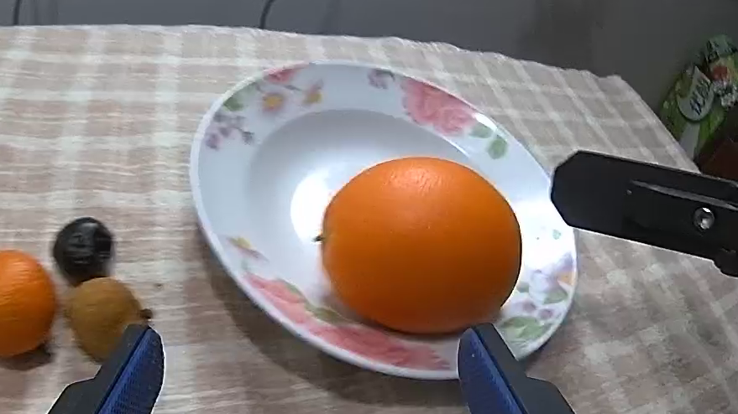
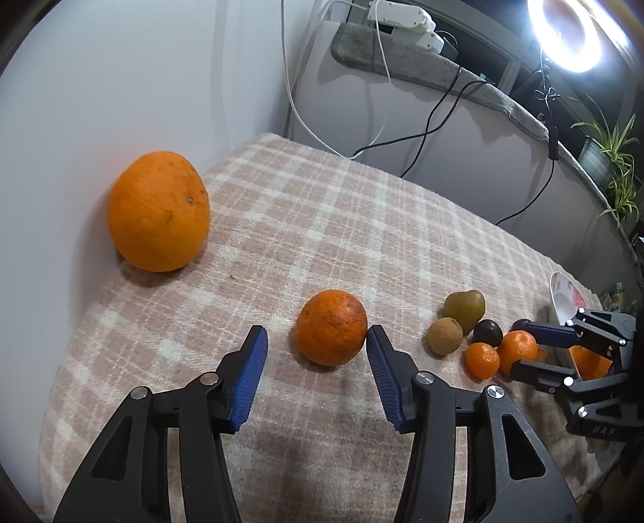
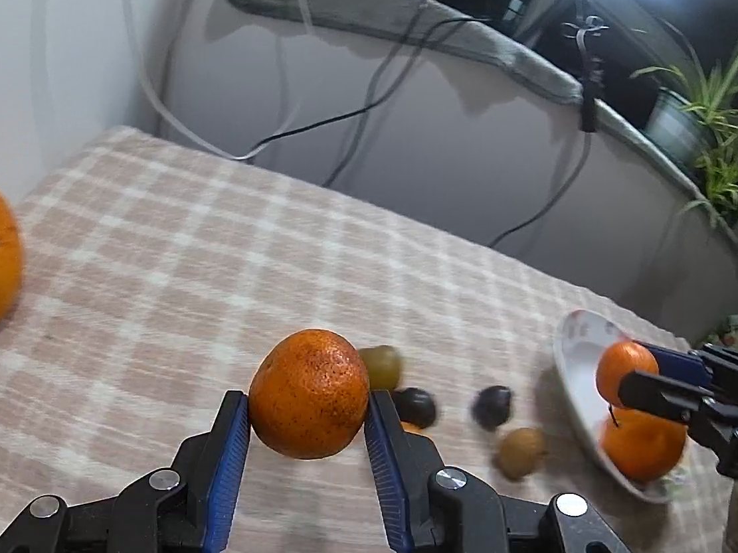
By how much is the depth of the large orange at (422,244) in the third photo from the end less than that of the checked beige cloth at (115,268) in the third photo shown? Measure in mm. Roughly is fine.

49 millimeters

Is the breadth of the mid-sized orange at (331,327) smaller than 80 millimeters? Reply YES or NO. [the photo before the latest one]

YES

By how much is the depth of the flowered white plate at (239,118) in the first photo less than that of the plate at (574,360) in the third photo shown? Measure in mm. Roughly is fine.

37 millimeters

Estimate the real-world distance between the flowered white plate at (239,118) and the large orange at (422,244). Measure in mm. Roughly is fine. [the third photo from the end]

110 millimeters

